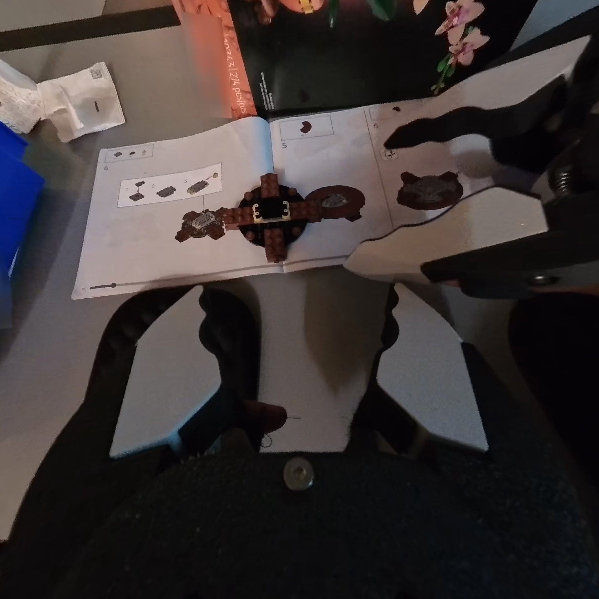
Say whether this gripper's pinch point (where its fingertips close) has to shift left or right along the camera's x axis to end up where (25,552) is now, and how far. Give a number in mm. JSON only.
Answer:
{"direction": "left", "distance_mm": 48}

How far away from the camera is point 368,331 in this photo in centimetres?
20.0

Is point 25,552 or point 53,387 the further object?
point 53,387

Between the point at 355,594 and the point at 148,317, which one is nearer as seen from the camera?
the point at 355,594

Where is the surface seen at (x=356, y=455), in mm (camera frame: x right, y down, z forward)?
(12, 33, 52)

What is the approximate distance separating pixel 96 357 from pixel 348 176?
26.7cm

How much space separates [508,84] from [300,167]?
0.17m

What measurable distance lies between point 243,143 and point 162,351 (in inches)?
9.87

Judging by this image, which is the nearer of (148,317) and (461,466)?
(461,466)

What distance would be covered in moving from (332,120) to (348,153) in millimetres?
48

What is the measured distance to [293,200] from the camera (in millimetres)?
229

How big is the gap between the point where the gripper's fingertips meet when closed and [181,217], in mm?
173

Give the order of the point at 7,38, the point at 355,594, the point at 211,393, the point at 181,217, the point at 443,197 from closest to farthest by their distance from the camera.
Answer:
1. the point at 355,594
2. the point at 211,393
3. the point at 443,197
4. the point at 181,217
5. the point at 7,38

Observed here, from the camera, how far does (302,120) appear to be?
0.878ft

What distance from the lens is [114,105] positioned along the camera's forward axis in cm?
30.1

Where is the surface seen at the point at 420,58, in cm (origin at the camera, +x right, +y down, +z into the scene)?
(10.9, -21.7, 22.6)

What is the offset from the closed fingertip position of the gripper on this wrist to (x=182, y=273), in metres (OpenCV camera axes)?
(-0.108, -0.015, 0.086)

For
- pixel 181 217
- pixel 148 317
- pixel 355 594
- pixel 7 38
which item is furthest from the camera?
pixel 7 38

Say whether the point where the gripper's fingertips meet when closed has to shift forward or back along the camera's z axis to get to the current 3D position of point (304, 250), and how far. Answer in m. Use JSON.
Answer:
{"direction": "forward", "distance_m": 0.080}

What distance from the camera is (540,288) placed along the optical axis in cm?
9.5

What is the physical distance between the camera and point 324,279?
21.6 cm

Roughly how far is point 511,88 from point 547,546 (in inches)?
6.14

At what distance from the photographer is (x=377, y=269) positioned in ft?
0.43

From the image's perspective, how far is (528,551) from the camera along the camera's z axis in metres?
0.04

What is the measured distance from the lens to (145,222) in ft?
0.82

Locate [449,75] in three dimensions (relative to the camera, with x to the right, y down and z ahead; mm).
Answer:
(144, -215, 242)
